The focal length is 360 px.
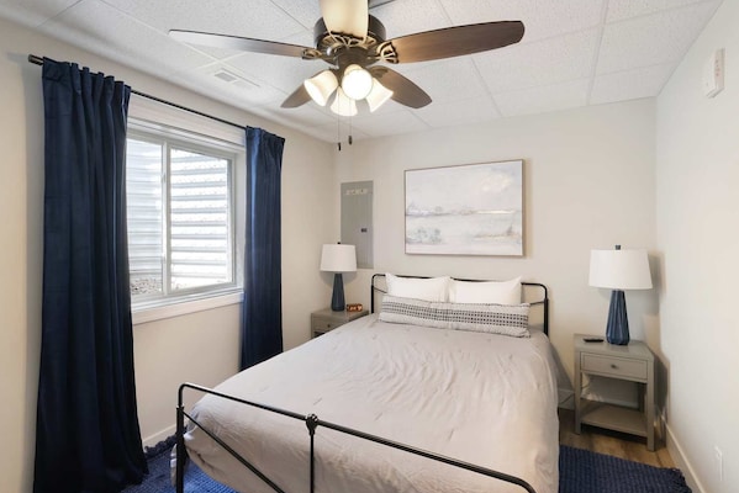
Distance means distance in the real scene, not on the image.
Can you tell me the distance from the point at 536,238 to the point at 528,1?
1.96 meters

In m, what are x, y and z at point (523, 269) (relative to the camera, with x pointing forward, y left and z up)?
(3.19, -1.36, -0.20)

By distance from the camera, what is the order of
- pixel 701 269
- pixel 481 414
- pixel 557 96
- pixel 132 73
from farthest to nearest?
pixel 557 96 → pixel 132 73 → pixel 701 269 → pixel 481 414

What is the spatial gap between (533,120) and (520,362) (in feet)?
6.87

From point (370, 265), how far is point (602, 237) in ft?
6.95

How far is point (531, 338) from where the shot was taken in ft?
8.91

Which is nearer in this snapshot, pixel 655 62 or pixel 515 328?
pixel 655 62

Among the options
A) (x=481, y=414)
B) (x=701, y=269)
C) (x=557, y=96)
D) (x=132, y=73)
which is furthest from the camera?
(x=557, y=96)

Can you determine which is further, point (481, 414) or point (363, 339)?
point (363, 339)

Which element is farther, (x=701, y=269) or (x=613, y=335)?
(x=613, y=335)

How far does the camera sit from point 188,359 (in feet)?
8.71

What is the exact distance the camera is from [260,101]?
2862 millimetres

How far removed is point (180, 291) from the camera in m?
2.73

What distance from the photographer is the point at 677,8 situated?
1.68 m

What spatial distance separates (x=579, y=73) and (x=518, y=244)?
1.38 meters

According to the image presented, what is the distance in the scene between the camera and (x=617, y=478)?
2090 millimetres

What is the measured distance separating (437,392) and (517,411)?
38 centimetres

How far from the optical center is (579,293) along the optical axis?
2984mm

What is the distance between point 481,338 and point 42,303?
2662 millimetres

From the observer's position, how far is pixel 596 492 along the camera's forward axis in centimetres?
198

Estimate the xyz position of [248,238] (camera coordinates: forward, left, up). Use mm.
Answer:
(3030, 1002, 65)

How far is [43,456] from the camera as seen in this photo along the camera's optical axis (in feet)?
5.97

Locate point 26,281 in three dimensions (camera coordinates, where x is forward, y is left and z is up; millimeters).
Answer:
(1864, 1743, -180)
